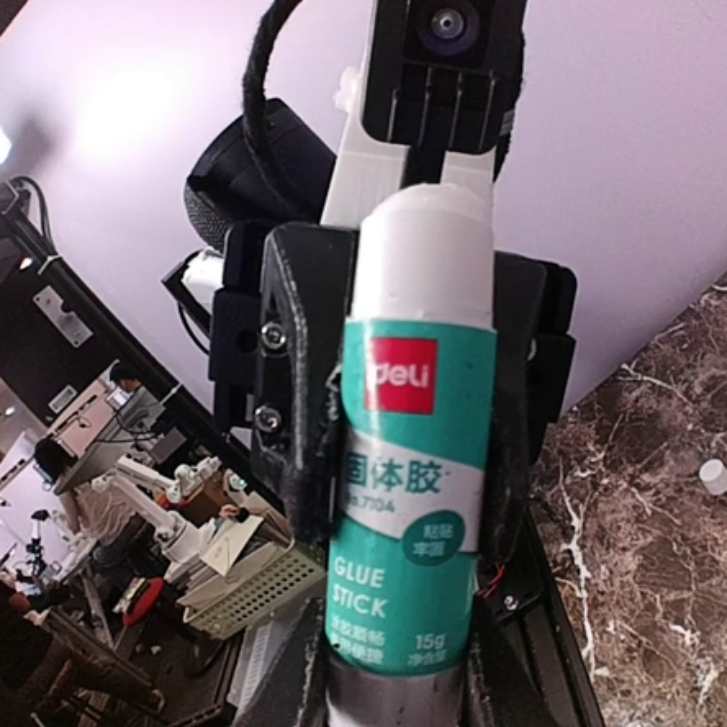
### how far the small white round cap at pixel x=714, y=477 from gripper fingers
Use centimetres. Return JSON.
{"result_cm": 42.1}

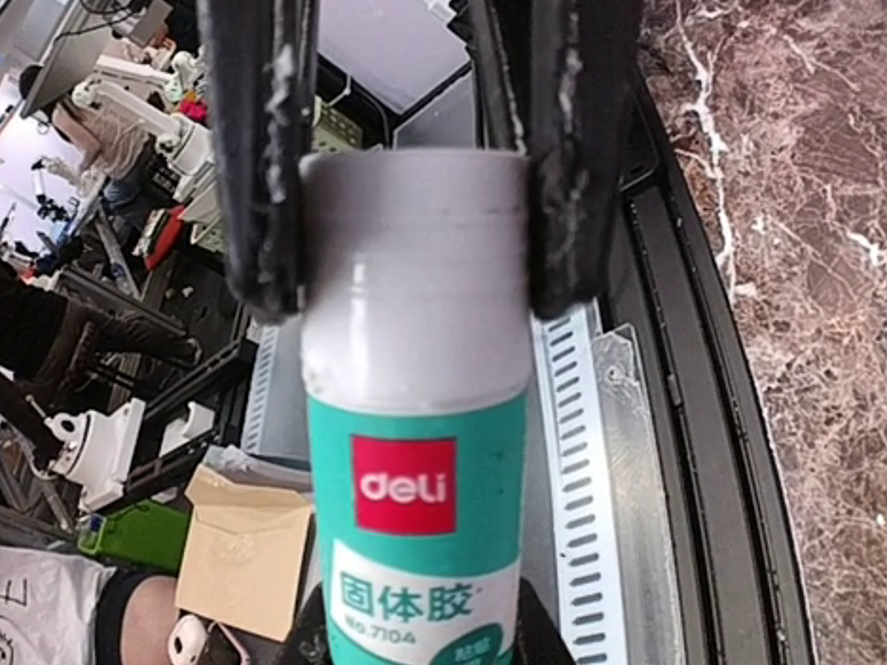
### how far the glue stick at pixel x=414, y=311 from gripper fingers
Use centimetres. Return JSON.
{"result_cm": 6.1}

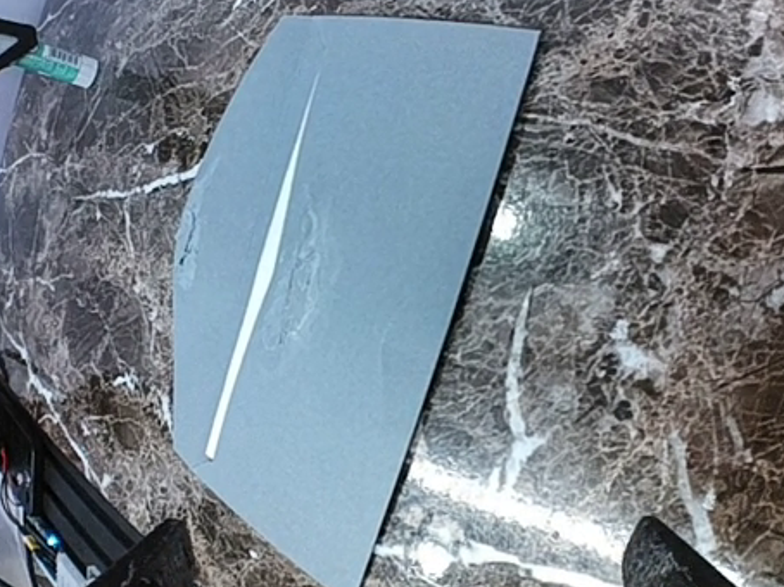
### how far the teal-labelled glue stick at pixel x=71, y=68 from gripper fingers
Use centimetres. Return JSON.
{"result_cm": 42.2}

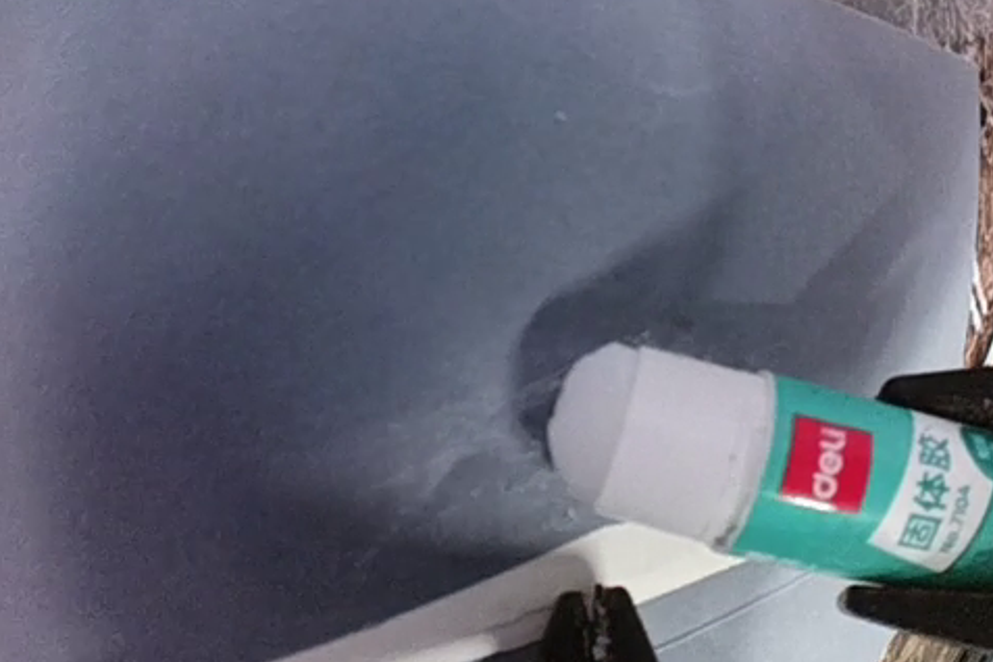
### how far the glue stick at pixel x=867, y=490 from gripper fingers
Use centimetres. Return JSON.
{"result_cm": 4.6}

